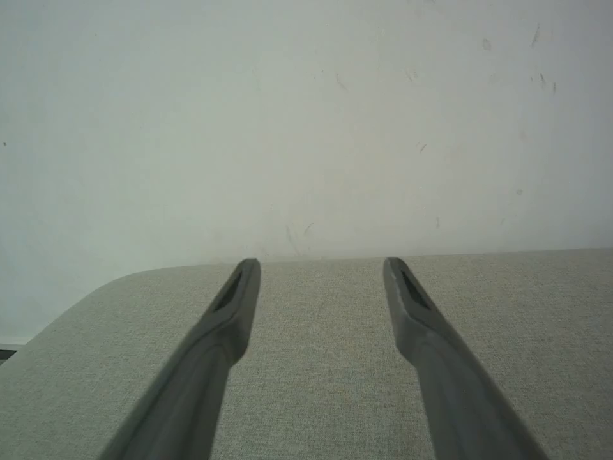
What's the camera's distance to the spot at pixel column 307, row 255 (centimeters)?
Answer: 59.2 centimeters
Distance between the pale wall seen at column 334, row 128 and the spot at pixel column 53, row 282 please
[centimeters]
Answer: 70.0 centimeters
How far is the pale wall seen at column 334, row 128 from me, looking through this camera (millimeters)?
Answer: 466 millimeters
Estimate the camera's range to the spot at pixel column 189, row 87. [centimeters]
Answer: 47.0 centimeters
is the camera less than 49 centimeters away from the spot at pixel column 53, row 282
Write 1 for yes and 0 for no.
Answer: 0
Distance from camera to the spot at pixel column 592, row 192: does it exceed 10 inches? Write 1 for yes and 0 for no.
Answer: 1
